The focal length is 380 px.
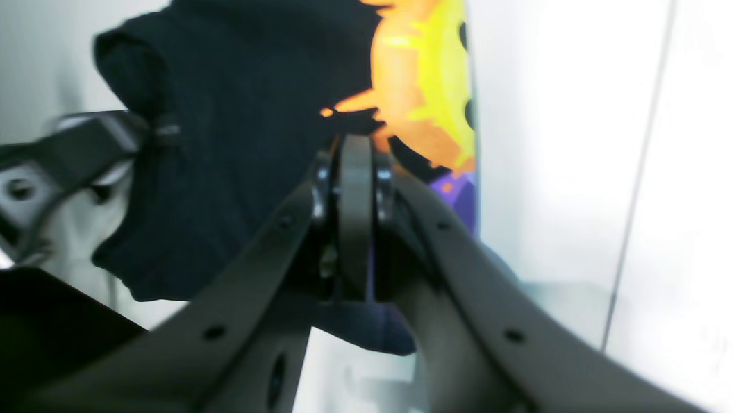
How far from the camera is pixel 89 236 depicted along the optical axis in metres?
0.357

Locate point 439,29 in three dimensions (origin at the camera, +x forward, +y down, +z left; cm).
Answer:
(16.6, -7.8, -3.2)

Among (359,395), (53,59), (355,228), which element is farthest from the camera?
(53,59)

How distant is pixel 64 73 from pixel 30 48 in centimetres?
10.0

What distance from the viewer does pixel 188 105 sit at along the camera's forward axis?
250mm

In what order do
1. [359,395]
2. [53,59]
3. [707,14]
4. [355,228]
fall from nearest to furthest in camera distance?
[355,228] → [707,14] → [359,395] → [53,59]

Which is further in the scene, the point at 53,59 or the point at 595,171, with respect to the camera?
the point at 53,59

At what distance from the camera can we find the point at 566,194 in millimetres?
157

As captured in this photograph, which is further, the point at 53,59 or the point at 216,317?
the point at 53,59

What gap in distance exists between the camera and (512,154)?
167 millimetres

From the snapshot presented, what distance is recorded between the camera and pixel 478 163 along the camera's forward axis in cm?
17.2

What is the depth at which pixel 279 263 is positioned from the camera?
74 mm

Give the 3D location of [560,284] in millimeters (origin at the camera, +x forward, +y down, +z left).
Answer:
(159, 32, -80)

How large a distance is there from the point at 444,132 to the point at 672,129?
83 millimetres

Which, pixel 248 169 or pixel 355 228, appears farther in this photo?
pixel 248 169

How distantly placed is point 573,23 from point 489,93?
0.041 m

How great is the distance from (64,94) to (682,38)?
19.36 inches

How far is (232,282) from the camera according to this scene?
0.227 ft

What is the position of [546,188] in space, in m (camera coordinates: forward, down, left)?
(0.161, -0.008, -0.075)

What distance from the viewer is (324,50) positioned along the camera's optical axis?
20.7 cm

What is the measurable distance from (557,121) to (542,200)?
0.034m

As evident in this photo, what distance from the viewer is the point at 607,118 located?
0.491ft

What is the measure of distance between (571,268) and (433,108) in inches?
3.45
